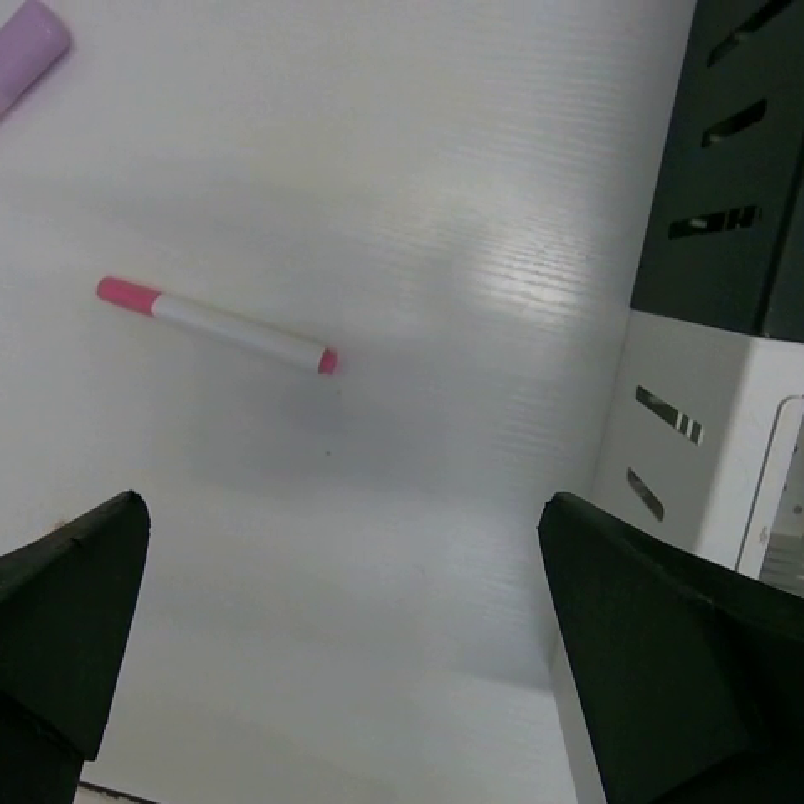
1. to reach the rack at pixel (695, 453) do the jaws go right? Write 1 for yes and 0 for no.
1
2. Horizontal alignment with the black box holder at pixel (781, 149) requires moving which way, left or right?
right
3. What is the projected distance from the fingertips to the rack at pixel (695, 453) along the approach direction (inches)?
1.5 in
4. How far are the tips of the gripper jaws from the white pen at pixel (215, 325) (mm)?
194 mm
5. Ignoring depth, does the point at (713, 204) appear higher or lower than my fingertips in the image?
higher
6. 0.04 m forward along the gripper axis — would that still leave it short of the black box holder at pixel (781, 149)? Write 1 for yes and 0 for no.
1
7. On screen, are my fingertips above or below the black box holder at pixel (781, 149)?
below
